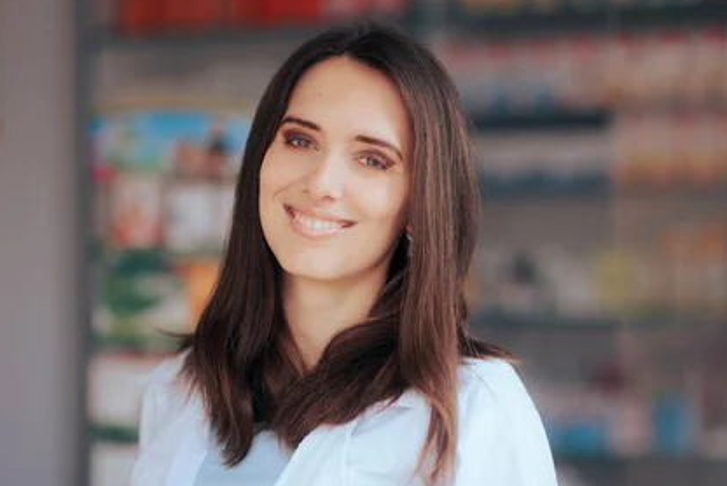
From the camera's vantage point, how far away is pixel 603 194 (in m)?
5.44

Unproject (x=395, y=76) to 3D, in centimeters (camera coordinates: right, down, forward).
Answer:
(3, -17, 172)

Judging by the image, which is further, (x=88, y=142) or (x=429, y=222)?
(x=88, y=142)

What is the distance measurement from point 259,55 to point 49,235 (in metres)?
1.02

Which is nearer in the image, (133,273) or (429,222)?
(429,222)

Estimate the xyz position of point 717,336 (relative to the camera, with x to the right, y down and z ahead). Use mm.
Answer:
(1148, 303, 5317)

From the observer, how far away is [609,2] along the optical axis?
5.45 meters

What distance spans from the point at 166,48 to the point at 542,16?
4.72 ft

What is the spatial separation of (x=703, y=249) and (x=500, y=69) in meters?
0.91

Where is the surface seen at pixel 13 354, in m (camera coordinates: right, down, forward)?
(-1.28, 0.41, 6.04)

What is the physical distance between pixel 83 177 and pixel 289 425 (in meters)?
4.43

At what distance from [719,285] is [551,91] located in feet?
2.79

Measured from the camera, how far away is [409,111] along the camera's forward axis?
171cm

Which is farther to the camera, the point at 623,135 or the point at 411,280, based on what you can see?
the point at 623,135

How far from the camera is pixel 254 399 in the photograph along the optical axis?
5.98 ft

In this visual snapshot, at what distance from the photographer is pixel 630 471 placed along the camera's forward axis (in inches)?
216

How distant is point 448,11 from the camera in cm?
560

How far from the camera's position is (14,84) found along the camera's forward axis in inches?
241

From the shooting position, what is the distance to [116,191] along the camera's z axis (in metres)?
5.44

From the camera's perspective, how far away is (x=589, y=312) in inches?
214

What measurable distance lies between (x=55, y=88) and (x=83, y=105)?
0.13 meters
